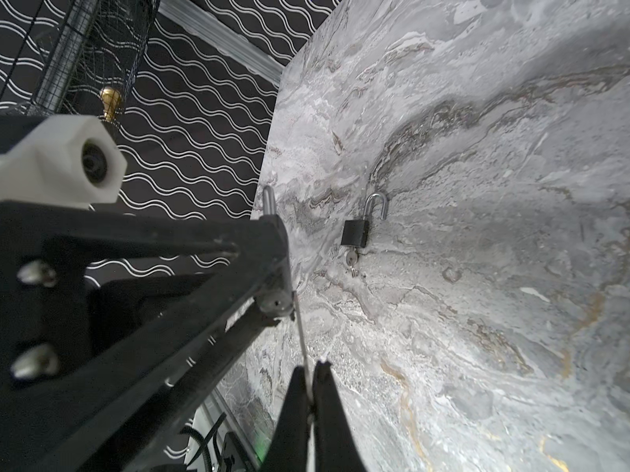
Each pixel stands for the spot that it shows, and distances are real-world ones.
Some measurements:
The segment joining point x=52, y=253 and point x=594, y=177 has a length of 25 centimeters.
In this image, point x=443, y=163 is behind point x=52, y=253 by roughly 16 centimeters.
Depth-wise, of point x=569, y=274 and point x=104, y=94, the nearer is point x=569, y=274.
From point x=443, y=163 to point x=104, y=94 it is 49 centimeters.
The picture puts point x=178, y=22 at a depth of 59 centimeters.
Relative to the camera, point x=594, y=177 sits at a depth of 15 centimeters.
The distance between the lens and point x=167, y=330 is 7 centimeters.
